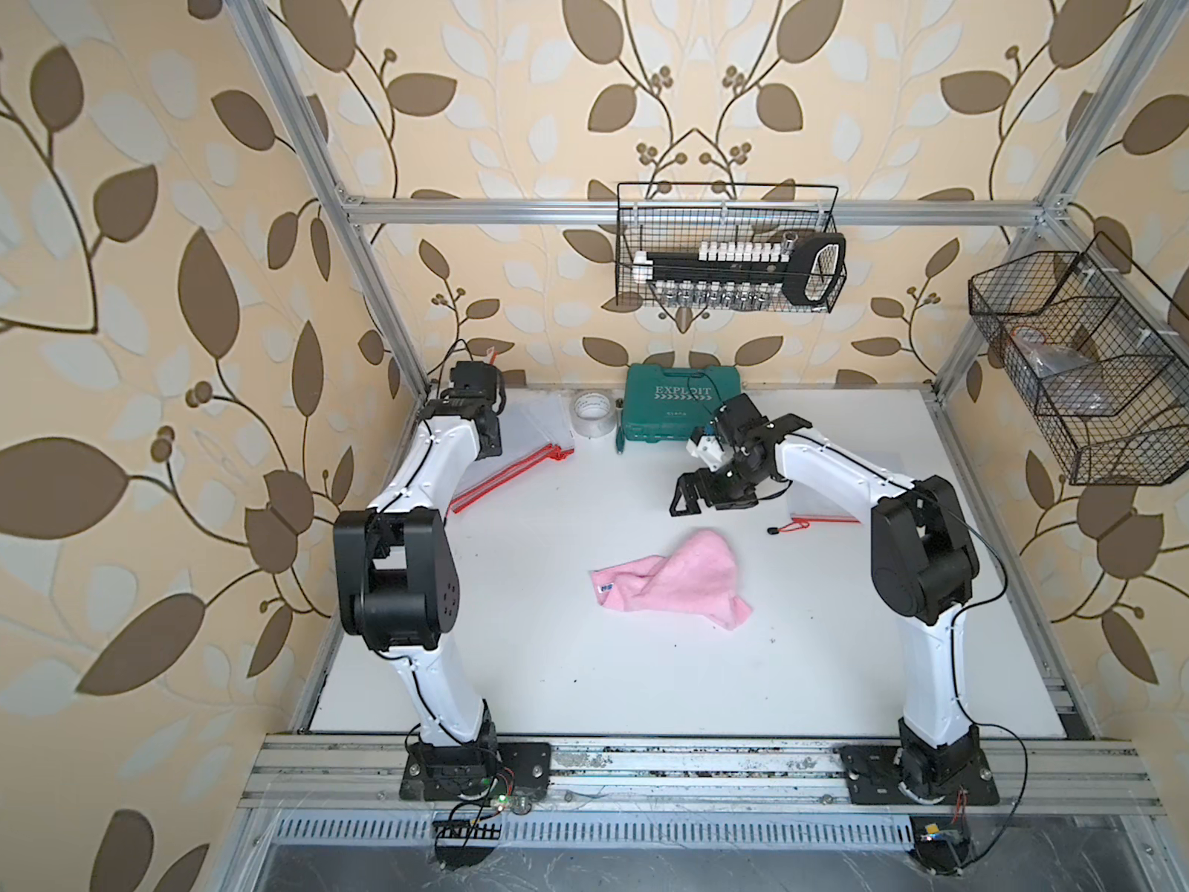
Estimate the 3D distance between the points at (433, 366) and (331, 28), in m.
0.630
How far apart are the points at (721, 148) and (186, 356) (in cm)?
78.9
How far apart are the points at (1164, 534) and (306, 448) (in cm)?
125.2
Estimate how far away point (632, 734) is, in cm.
79.5
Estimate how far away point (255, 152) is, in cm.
76.1
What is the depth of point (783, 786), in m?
0.744
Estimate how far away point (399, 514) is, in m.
0.512
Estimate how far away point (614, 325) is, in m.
1.129
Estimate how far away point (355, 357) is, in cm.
102.6
